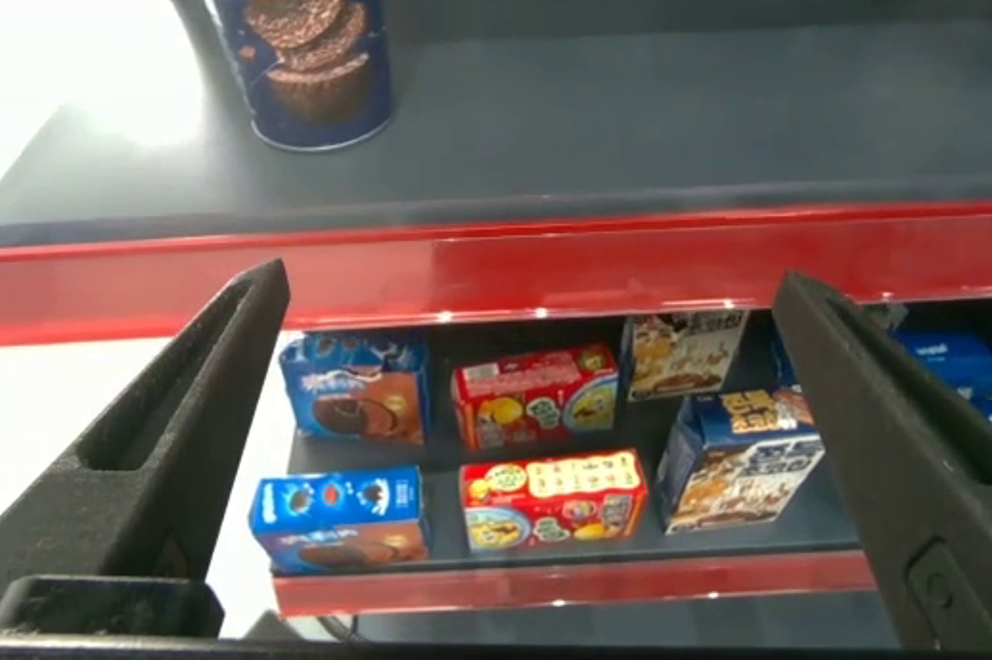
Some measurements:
> what depth is the dark blue cracker box at pixel x=338, y=523 at
(in centimeters) Digits only.
47.9
> Estimate the physical length of the dark blue cracker box at pixel x=338, y=523 from the picture. (in centimeters) Digits only.
13.3
